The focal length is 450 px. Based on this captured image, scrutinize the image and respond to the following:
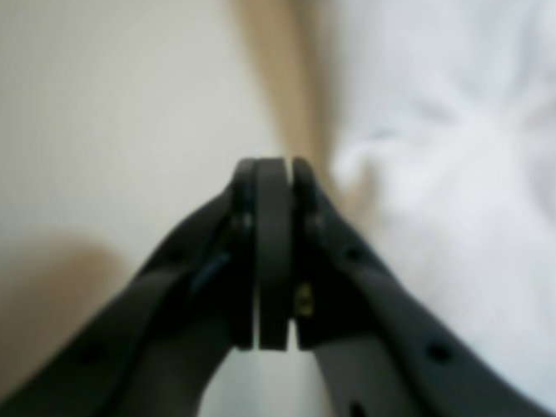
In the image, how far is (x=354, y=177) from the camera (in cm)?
18.4

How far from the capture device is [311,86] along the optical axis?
189mm

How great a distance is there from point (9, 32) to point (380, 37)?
168mm

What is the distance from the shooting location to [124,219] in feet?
0.636

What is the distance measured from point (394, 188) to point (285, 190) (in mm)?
88

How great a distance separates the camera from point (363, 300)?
7.6cm

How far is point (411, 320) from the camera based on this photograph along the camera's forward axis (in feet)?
0.232

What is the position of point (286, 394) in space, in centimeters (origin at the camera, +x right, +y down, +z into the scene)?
(0.3, 7.5, 18.2)

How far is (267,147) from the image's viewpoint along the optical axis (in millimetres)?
188

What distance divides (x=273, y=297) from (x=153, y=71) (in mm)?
136

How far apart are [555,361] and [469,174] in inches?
3.07

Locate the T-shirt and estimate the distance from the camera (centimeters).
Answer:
(521, 194), 17.9 centimeters

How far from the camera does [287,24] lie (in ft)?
0.627

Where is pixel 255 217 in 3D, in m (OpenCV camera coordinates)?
(-0.005, 0.002, 0.101)

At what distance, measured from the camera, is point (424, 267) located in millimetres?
180
